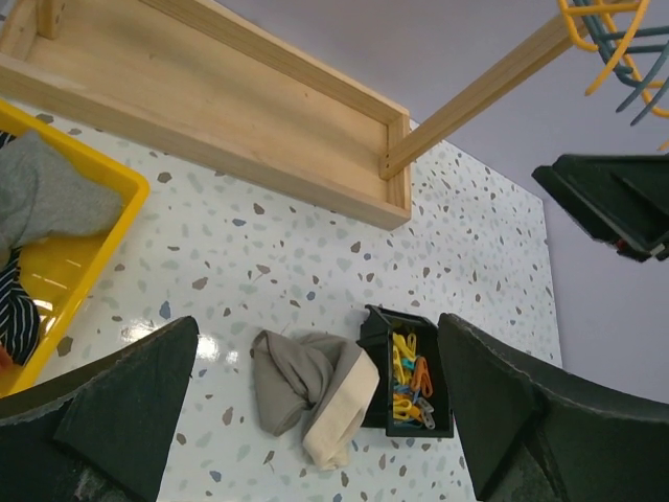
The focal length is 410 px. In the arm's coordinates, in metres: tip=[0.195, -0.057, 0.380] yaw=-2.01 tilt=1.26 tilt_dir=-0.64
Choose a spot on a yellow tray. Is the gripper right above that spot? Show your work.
Yellow tray: pixel (61, 267)
Spot straight below the gripper: (146, 379)
Error right in the image: about -0.101 m
Error up in the image: about 0.109 m
Image right, in the arm's axes = (cos(yaw), sin(yaw)) = (cos(-2.01), sin(-2.01)) = (-0.425, -0.905)
Image up, in the arm's axes = (-sin(yaw), cos(yaw)) = (0.905, -0.425)
Move = error right * image right + error up * image up = -0.101 * (-0.425, -0.905) + 0.109 * (0.905, -0.425) = (0.142, 0.045) m
New position = tip + move = (0.195, -0.057) + (0.142, 0.045) = (0.337, -0.012) m
Distance to move = sqrt(0.142^2 + 0.045^2) = 0.149 m
Lined up (within 0.02 m)? 0.149 >= 0.02, so no
